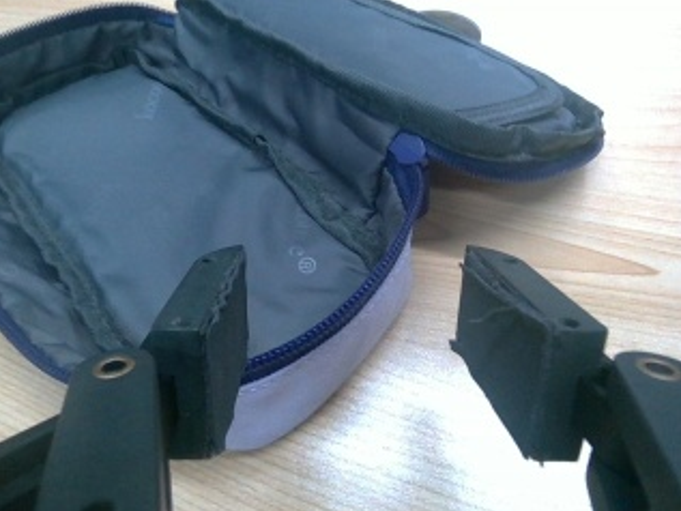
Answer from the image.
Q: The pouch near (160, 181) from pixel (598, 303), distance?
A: 175 mm
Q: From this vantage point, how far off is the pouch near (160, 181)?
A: 196 mm
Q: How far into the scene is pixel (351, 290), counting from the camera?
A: 161 mm
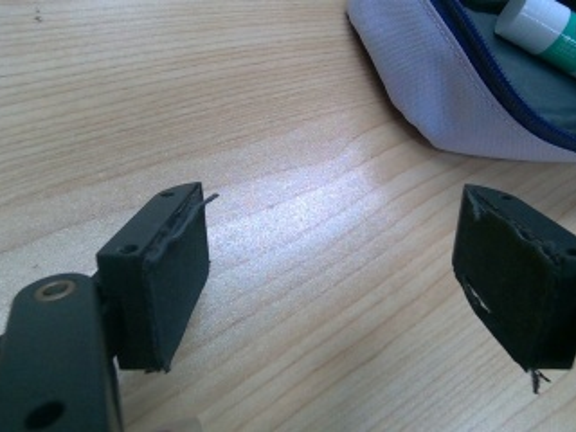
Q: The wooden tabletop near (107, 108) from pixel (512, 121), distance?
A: 138 mm
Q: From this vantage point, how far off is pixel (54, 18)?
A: 140 mm
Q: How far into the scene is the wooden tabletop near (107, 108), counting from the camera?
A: 131 mm
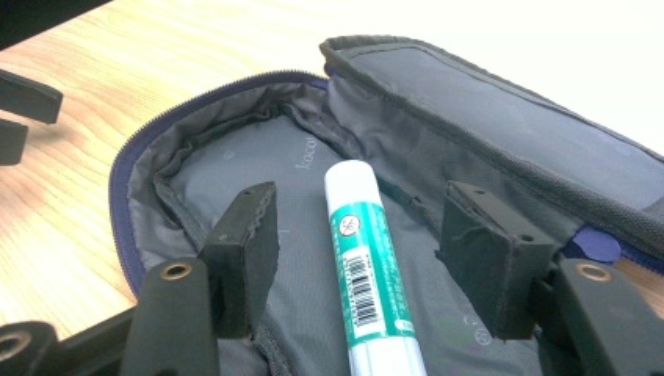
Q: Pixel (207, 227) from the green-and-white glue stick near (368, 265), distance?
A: 87 mm
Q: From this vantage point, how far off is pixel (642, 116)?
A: 210 mm
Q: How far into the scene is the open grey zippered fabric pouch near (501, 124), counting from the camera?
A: 164 mm
